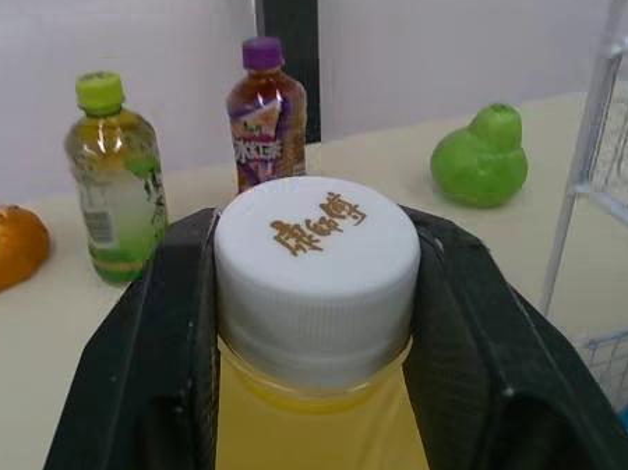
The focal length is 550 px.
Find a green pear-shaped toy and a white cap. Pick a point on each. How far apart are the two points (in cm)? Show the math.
Green pear-shaped toy: pixel (480, 161), depth ≈ 43.9 cm
White cap: pixel (317, 251), depth ≈ 7.7 cm
Gap in the image plane ≈ 17.2 cm
Depth gap = 43.9 - 7.7 = 36.2 cm
Straight-line distance = sqrt(gap in the image plane^2 + depth gap^2) = sqrt(17.2^2 + 36.2^2) = 40.1 cm
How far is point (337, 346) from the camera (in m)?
0.074
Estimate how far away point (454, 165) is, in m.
0.452
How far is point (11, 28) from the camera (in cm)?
58.8
